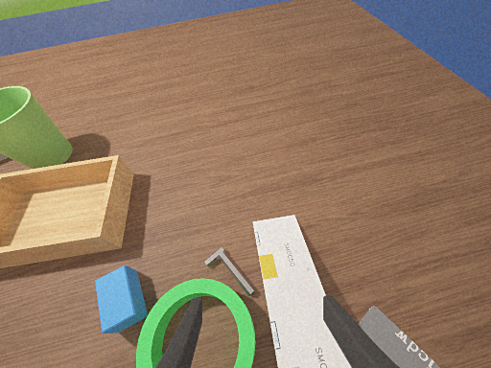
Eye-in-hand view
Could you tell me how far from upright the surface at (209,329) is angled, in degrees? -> 90°.
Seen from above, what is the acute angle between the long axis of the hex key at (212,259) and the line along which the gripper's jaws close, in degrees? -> 50°.
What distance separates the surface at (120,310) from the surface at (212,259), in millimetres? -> 95 mm.
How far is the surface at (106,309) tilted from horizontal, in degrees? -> 0°.
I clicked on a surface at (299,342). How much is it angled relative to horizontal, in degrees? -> 17°.
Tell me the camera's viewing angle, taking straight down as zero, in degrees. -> 33°.
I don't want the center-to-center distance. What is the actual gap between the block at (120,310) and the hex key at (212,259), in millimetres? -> 71 mm.
